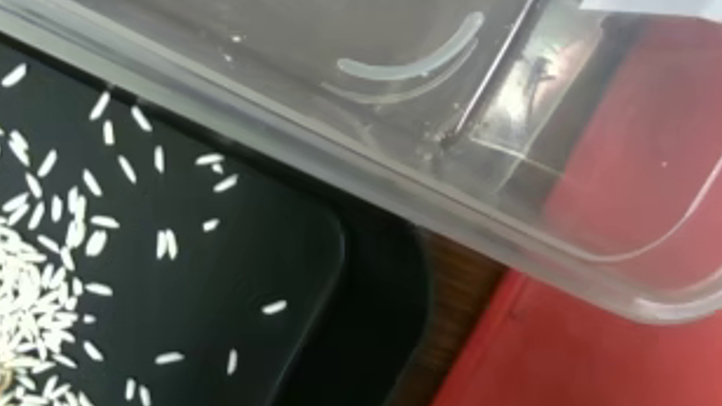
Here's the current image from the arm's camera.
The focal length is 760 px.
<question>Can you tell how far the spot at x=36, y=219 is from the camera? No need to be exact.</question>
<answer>It's about 7 in away.</answer>
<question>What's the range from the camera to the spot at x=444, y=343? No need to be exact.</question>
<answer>I'd say 9 in.</answer>
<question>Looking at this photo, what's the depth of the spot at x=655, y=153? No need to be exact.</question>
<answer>Depth: 5 in.</answer>
